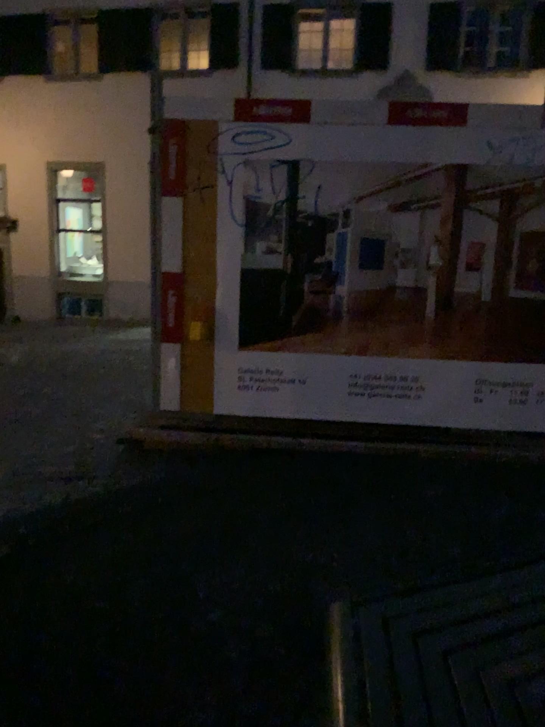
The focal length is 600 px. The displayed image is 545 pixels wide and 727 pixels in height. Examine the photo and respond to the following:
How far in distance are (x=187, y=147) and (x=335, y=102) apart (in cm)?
102

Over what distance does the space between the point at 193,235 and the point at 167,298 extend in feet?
1.54

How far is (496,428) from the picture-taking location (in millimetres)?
4207

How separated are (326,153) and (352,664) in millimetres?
3297

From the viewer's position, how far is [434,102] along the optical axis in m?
3.90

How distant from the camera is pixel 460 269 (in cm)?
403

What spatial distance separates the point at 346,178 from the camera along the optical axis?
3.99m

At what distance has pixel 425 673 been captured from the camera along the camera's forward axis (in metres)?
1.38

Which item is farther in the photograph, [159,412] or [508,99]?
[159,412]

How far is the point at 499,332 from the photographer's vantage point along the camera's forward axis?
405 centimetres

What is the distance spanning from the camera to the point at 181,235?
4086 mm

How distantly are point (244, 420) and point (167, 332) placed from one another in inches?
32.4

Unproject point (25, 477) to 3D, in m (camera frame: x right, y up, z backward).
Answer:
(-1.59, -0.79, -3.89)

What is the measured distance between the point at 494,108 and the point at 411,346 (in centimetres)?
161

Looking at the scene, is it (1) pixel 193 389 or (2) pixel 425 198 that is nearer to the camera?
(2) pixel 425 198

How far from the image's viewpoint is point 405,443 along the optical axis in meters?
4.19

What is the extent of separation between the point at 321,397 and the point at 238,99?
6.85 ft

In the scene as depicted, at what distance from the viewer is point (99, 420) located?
16.4 feet

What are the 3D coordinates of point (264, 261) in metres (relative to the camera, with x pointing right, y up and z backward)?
(-0.05, 0.64, -4.09)

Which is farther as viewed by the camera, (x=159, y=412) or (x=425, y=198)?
(x=159, y=412)

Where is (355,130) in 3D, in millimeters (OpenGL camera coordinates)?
(547, 1472, -3936)
